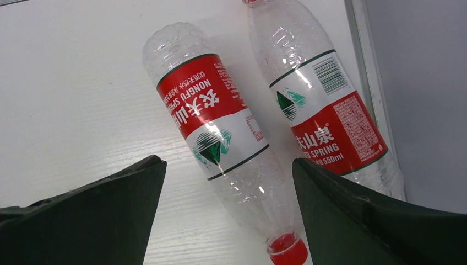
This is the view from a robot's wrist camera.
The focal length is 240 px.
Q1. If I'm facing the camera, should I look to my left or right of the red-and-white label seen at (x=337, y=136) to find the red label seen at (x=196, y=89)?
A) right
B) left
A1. A

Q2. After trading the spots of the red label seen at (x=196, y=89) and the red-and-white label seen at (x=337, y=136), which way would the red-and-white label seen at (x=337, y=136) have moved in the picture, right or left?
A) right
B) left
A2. B

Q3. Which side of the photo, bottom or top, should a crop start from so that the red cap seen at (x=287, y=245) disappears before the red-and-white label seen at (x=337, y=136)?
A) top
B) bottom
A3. B

